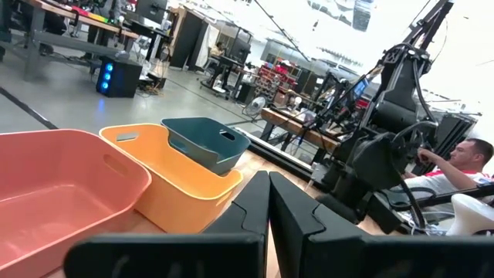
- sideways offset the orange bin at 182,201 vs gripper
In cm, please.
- 9.1 cm to the left, more or less.
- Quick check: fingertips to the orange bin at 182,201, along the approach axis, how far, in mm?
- 164 mm from the fingertips.
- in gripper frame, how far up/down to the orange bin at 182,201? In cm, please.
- Move the gripper 11.6 cm down.
